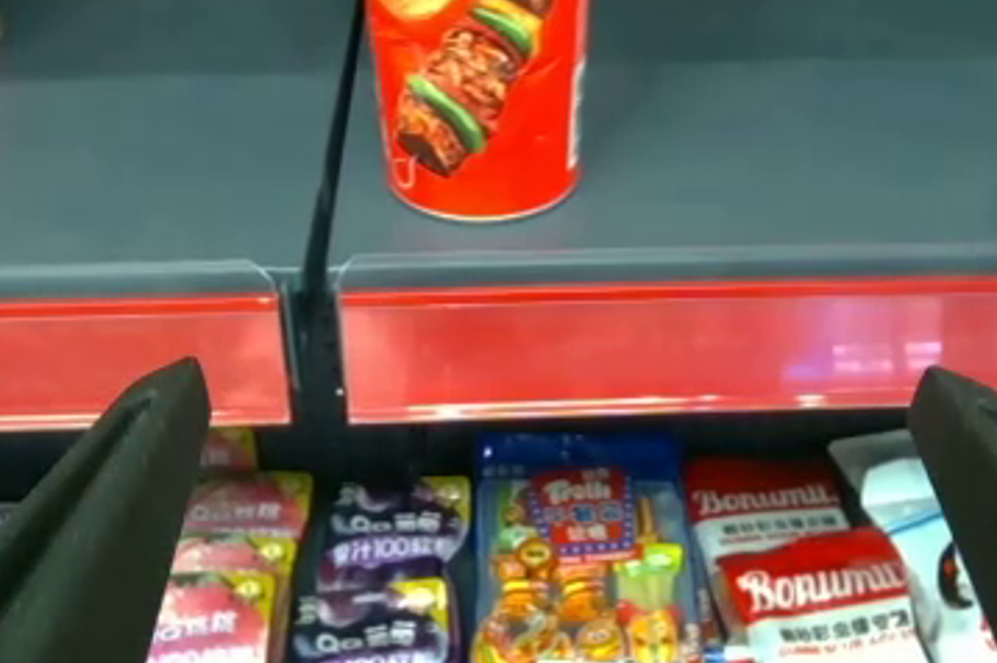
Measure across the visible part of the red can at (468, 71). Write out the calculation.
Real size ≈ 6.0 cm
Opposite edges: (377, 71), (580, 71)
Apparent size = 580 - 377 = 203 px
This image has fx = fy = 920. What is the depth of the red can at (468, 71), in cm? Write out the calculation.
Distance = focal length * real size / apparent size = 920 * 6.0 / 203 = 27.2 cm
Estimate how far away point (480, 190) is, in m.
0.28
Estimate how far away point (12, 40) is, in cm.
39.6
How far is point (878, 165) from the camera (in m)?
0.31
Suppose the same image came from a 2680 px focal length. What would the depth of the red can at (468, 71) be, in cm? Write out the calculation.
Distance = focal length * real size / apparent size = 2680 * 6.0 / 203 = 79.2 cm
